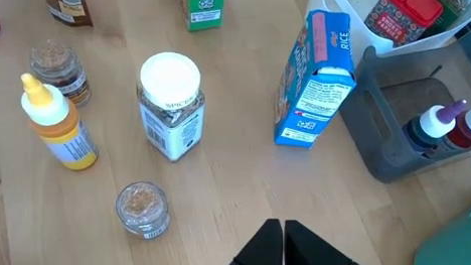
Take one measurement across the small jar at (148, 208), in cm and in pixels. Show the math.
Actual size ≈ 3.8 cm
Edges: (120, 218), (167, 202)
Apparent size = √((167 − 120)² + (218 − 202)²) = 50 px
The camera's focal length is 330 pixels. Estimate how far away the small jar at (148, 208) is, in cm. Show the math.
Distance from the camera = focal length × actual size / apparent size = 330 × 3.8 / 50 = 25.1 cm
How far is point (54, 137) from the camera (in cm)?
25.2
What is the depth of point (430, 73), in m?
0.442
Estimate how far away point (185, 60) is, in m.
0.254
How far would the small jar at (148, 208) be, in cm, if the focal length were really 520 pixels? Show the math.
Distance from the camera = focal length × actual size / apparent size = 520 × 3.8 / 50 = 39.5 cm
